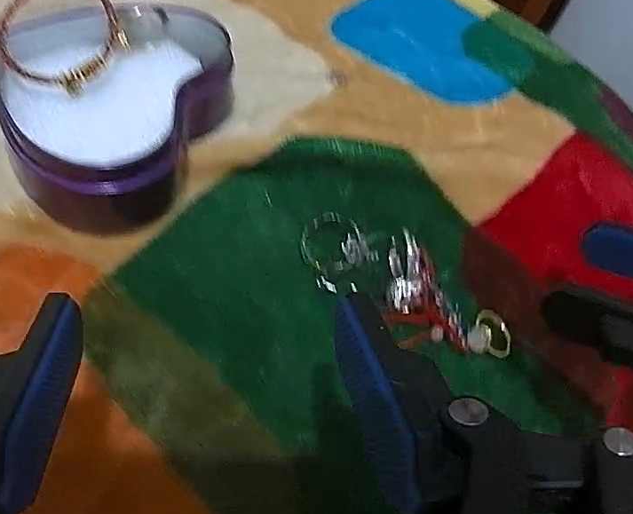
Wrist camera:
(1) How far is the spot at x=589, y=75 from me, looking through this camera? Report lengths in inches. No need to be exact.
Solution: I'd estimate 13 inches.
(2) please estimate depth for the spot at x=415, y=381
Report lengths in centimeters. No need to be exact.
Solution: Estimated at 10 centimeters.
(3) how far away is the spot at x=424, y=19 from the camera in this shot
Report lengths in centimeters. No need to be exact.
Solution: Approximately 30 centimeters.
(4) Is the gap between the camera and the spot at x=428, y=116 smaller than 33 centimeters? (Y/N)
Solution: Y.
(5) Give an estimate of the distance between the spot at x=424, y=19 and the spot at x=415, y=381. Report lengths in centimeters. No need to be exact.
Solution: About 26 centimeters apart.
